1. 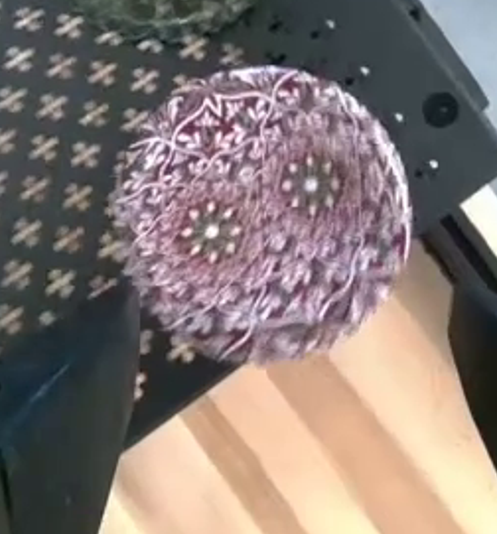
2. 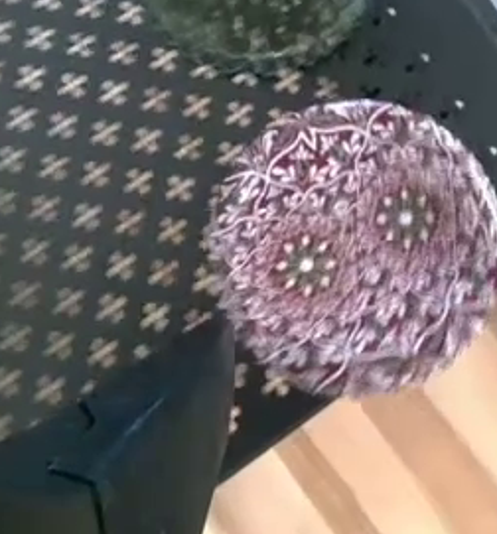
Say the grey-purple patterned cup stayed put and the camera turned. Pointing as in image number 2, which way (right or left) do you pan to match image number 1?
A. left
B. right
B
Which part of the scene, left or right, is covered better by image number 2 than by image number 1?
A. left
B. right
A
